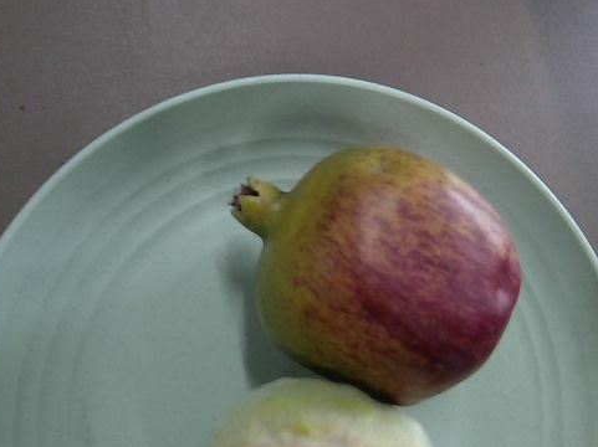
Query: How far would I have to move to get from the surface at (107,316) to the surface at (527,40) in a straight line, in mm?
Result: 213 millimeters
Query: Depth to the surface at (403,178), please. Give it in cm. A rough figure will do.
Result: That's 16 centimeters.
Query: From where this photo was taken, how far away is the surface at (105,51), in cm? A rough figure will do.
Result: Approximately 22 centimeters.
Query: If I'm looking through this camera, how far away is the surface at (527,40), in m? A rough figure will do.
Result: About 0.26 meters from the camera.
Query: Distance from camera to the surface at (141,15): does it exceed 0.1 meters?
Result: yes
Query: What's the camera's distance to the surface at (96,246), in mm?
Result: Close to 192 millimeters.
